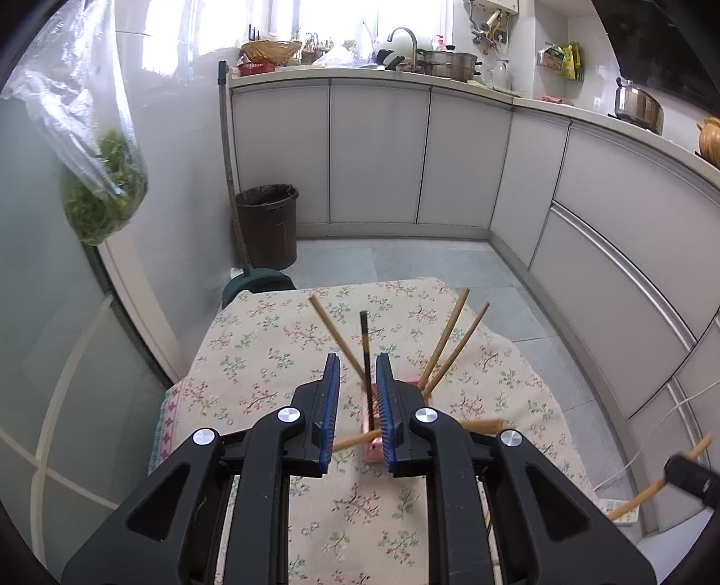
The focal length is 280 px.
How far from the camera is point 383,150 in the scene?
3.397 ft

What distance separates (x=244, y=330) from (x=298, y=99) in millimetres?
916

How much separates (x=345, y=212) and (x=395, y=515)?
3.790 feet

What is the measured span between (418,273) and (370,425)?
90.4 centimetres

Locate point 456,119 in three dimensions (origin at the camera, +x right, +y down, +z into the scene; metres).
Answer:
(0.409, -0.740, 0.950)

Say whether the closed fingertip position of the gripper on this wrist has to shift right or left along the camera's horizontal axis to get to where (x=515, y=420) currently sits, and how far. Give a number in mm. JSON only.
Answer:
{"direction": "right", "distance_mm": 236}

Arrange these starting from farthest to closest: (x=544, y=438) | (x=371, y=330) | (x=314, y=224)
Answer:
(x=314, y=224)
(x=371, y=330)
(x=544, y=438)

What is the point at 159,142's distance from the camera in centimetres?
45.2

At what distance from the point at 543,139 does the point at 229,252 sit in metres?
1.32

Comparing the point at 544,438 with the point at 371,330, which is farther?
the point at 371,330

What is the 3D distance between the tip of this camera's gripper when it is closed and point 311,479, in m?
0.26

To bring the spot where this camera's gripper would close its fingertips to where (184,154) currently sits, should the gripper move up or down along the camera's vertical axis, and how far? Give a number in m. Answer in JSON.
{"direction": "up", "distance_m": 0.427}

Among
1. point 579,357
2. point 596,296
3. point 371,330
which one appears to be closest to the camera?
point 371,330

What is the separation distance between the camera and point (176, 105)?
1.560 ft

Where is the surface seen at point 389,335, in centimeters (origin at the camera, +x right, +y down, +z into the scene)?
(5.1, 7.1, 47.6)

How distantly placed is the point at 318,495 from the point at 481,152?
131.8cm

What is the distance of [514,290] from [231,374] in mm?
1090

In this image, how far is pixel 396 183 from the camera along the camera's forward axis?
113.9 cm

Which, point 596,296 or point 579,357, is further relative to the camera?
point 579,357

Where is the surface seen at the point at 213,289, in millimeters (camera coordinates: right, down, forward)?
(-506, -17, 862)

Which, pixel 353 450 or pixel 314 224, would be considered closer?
pixel 353 450

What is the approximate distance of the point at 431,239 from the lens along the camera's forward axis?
133.9 cm

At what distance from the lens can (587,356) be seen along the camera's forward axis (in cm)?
67.3

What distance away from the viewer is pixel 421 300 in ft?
1.79

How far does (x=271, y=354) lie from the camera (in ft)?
1.43

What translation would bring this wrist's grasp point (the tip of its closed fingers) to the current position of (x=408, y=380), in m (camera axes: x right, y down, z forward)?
(0.074, 0.096, 0.275)

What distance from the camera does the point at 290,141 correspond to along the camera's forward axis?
0.97 meters
